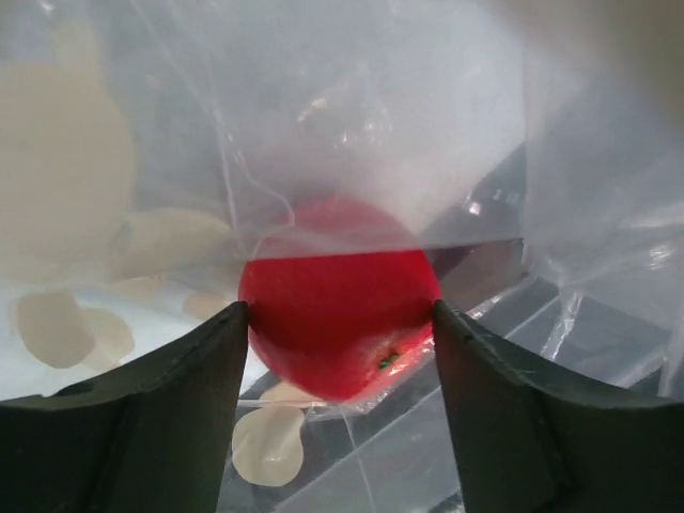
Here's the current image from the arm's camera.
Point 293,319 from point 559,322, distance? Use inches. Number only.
12.2
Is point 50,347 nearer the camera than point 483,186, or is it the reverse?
point 50,347
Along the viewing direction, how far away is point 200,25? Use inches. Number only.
4.7
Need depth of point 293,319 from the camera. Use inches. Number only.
5.5
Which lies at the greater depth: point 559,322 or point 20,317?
point 559,322
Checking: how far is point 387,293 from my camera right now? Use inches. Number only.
5.5
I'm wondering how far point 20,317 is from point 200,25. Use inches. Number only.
5.2
